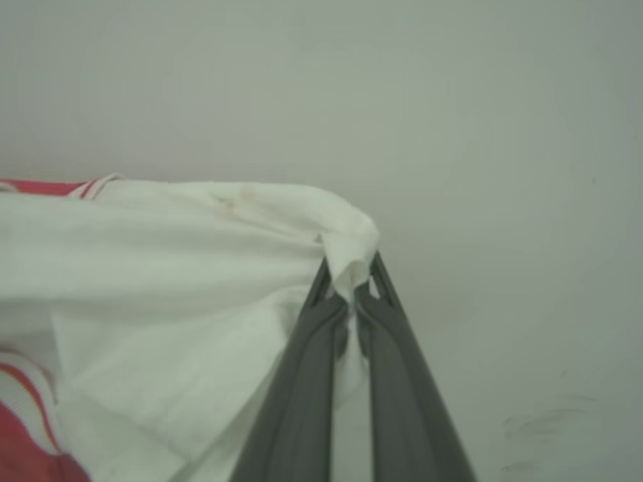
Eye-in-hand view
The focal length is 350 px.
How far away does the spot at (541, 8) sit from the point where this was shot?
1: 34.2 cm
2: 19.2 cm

2: 19.2 cm

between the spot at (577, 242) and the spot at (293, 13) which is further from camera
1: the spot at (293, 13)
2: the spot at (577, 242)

2: the spot at (577, 242)

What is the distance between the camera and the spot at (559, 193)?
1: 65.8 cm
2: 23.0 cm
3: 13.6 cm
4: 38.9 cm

2: 23.0 cm

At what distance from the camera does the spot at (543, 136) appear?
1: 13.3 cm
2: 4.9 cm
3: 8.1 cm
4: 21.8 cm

4: 21.8 cm

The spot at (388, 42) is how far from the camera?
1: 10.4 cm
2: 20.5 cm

2: 20.5 cm

